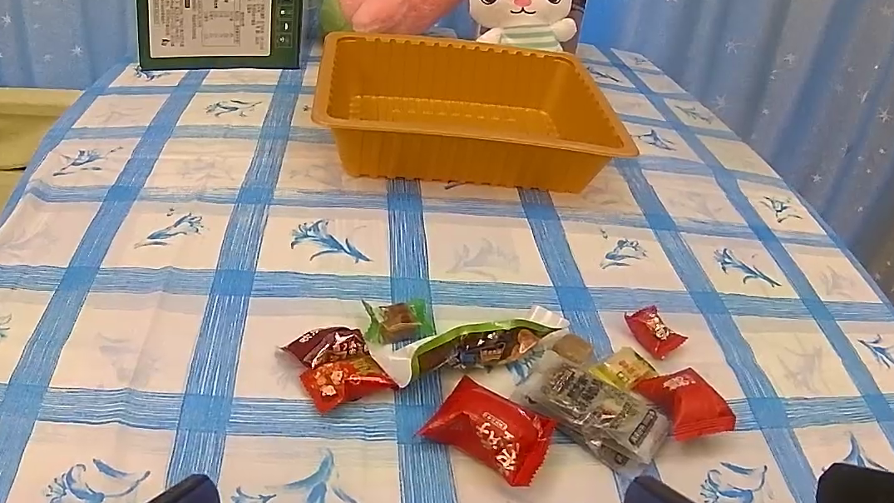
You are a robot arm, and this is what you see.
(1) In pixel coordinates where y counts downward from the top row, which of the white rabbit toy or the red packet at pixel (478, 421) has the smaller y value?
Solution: The white rabbit toy
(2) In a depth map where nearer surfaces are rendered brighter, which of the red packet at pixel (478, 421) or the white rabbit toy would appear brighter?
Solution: The red packet
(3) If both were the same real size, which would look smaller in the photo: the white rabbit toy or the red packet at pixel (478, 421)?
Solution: The white rabbit toy
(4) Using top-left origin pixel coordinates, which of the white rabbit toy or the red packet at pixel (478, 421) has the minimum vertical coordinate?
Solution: The white rabbit toy
